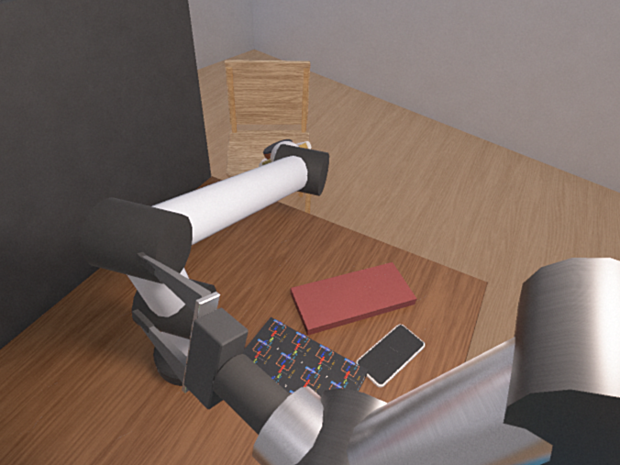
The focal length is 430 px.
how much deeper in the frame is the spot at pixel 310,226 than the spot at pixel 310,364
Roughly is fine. 314 mm
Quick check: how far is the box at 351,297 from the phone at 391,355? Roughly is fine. 148 mm
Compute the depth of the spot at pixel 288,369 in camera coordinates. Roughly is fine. 801 mm
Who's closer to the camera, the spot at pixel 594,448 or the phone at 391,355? The spot at pixel 594,448
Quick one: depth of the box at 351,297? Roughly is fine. 932 mm
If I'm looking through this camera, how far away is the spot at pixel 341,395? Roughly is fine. 355 mm
